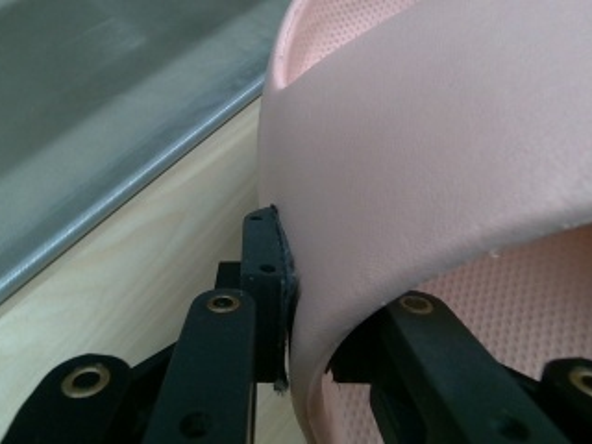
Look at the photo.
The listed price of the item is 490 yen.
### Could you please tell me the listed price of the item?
490 yen

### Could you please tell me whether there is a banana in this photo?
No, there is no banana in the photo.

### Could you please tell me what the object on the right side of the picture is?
A pink slipper

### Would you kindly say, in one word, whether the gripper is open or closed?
Closed

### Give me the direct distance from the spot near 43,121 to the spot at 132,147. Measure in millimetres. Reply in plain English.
The spot near 43,121 and the spot at 132,147 sit about 62mm from each other.

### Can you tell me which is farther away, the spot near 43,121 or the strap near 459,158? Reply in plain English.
Between the spot near 43,121 and the strap near 459,158, the one lying at greater depth is the spot near 43,121.

